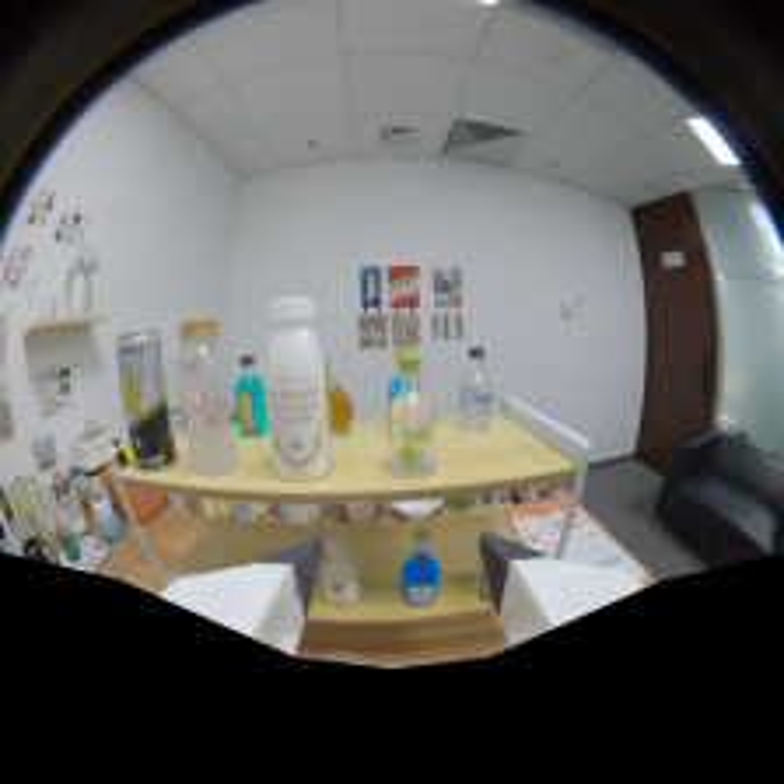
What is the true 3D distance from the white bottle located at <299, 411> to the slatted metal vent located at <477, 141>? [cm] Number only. 224.8
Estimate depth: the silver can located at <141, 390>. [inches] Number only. 8.7
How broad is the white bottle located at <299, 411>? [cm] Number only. 4.5
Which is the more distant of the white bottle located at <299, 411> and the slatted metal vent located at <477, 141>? slatted metal vent
